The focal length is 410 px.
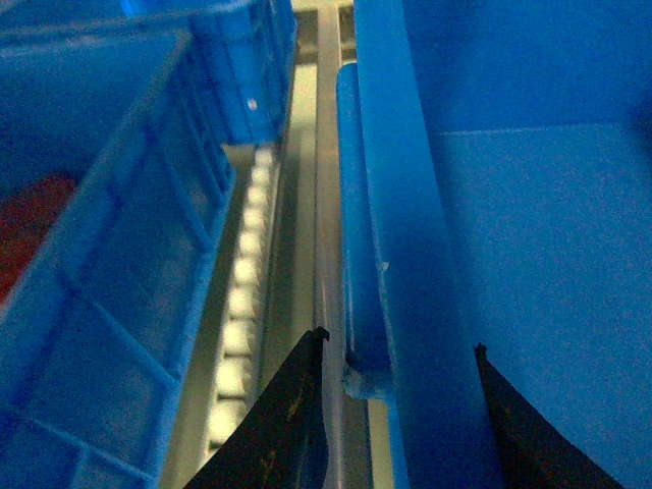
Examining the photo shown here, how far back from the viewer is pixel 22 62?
0.398 meters

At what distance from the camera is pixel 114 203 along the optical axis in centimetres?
25.3

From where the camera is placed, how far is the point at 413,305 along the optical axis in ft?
0.250

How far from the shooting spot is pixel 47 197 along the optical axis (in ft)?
1.498

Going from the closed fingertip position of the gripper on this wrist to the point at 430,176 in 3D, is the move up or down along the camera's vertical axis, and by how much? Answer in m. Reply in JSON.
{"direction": "up", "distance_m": 0.039}

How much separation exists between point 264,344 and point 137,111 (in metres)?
0.214

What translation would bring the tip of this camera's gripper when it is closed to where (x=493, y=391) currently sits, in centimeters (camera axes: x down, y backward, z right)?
(0.1, 3.0, 1.8)

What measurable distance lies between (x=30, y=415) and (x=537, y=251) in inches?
10.94

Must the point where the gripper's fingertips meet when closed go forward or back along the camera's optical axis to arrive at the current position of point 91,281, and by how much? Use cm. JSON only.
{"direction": "forward", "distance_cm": 12.6}

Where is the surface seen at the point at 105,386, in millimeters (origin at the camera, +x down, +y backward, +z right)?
(78, -237, -133)

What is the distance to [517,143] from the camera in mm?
299

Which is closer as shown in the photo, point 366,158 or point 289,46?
point 366,158

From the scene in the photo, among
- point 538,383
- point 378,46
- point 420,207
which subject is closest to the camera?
point 420,207

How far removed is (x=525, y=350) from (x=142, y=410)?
24.7 centimetres

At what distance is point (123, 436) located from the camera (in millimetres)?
253

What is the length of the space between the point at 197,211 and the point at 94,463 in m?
0.218

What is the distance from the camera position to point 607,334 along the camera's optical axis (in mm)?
241

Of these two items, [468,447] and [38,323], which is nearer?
[468,447]

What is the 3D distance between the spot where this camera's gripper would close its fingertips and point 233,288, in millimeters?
311

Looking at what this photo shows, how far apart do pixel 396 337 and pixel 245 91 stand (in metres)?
0.455

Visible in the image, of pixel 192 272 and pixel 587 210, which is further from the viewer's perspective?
pixel 192 272

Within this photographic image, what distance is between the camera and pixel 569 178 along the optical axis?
281 mm

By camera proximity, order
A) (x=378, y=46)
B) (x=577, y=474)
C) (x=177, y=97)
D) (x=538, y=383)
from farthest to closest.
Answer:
1. (x=177, y=97)
2. (x=538, y=383)
3. (x=378, y=46)
4. (x=577, y=474)

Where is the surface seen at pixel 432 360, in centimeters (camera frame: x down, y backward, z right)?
(1.9, -7.3, 1.7)

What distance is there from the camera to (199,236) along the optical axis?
38.7cm

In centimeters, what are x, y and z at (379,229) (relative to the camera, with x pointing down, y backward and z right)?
(-0.5, -8.2, 0.9)

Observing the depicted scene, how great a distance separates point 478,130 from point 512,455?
27.9 cm
